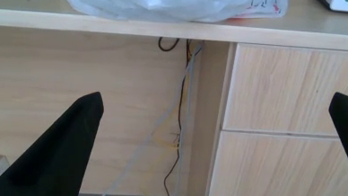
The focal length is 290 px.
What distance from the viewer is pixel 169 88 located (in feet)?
3.02

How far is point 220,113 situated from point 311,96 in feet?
0.42

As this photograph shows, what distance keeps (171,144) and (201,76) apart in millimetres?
384

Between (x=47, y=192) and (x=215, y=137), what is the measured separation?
38.1 centimetres

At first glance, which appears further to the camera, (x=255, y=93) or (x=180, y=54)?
(x=180, y=54)

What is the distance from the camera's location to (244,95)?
1.305 feet

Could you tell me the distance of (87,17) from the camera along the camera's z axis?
1.101 feet

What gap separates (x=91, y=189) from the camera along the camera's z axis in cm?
123.0

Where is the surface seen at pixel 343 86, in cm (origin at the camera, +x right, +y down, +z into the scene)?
(23.1, -1.5, 38.3)

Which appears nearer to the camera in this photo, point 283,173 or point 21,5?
point 21,5

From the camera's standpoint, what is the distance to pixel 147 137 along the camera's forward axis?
1040 millimetres

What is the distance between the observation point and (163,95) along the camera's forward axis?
36.82 inches

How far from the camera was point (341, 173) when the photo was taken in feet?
1.56

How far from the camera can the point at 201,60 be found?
0.76 m

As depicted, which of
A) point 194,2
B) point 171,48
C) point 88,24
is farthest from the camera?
point 171,48

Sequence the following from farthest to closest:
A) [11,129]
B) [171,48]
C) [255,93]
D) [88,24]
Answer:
[11,129], [171,48], [255,93], [88,24]

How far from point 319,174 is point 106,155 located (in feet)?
2.63

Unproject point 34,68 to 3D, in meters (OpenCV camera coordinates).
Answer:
(-0.417, -0.085, 0.919)

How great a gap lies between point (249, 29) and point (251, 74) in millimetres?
67

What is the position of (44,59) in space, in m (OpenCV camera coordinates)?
(-0.378, -0.112, 0.897)

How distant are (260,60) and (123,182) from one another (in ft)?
3.15

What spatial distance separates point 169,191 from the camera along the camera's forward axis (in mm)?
1170
